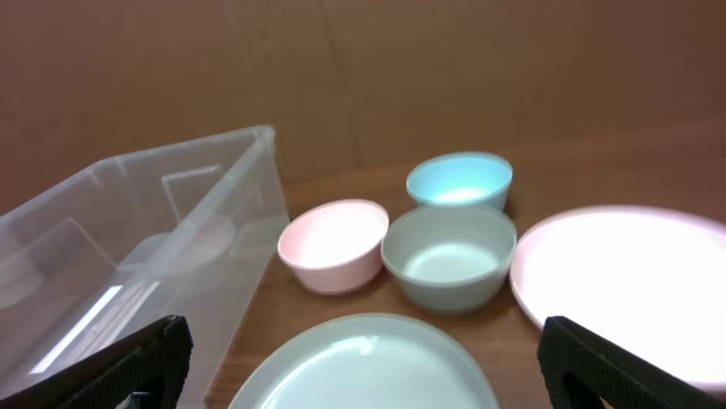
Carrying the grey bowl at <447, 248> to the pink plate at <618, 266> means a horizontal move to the right in the frame.
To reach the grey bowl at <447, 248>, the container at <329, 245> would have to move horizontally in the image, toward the right.
